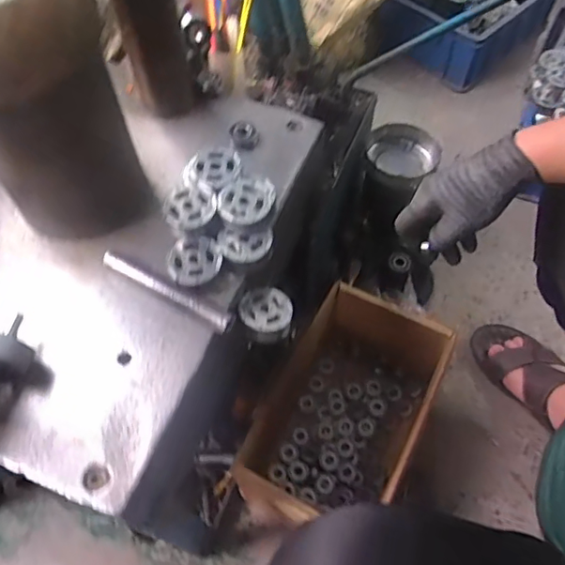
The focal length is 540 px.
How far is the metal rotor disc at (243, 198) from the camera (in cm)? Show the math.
Endpoints: (217, 201), (275, 201)
Real span ≈ 5.6 cm
Span in pixels = 275 - 217 = 58 px
Distance from the camera = focal length * real span / span in pixels = 540 * 5.6 / 58 = 52.1 cm
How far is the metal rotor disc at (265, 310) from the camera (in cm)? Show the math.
Endpoints: (238, 310), (293, 310)
Real span ≈ 5.4 cm
Span in pixels = 293 - 238 = 55 px
Distance from the camera = focal length * real span / span in pixels = 540 * 5.4 / 55 = 53.0 cm
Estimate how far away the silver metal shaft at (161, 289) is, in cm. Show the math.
Endpoints: (103, 255), (230, 326)
Real span ≈ 13.5 cm
Span in pixels = sqrt((230 - 103)^2 + (326 - 255)^2) = 145 px
Distance from the camera = focal length * real span / span in pixels = 540 * 13.5 / 145 = 50.3 cm
